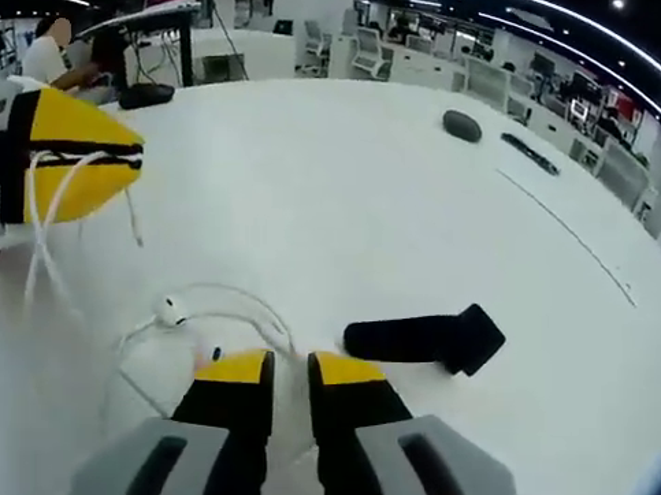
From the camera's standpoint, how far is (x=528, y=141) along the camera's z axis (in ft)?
1.943

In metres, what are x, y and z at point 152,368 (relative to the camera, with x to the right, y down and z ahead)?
(-0.082, 0.060, 0.110)

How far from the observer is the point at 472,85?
184.1 cm

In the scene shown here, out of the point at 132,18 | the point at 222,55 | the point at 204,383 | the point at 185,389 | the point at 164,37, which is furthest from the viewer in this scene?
the point at 222,55

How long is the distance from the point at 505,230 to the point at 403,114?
1.036ft

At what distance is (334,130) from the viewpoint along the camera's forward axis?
13.88 inches

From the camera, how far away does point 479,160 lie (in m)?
0.386

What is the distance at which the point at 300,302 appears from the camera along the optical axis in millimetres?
157

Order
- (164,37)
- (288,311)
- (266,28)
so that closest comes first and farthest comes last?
(288,311)
(164,37)
(266,28)

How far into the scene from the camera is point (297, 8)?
9.741ft

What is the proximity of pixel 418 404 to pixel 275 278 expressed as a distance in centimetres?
10.6

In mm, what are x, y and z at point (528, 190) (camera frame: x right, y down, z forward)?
(298, -76, 349)

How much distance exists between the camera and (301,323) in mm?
148

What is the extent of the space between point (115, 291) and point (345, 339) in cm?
13.1

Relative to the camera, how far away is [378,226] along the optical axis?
221 mm

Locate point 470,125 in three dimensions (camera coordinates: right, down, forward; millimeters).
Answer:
(252, -207, 433)

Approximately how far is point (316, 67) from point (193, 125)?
3915 millimetres

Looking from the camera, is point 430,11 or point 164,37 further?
point 430,11

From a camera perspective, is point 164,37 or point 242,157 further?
point 164,37

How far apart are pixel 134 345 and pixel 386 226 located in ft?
0.621

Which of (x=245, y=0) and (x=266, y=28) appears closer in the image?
(x=266, y=28)

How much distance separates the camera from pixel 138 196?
0.193 metres

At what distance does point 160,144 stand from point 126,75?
162.4cm
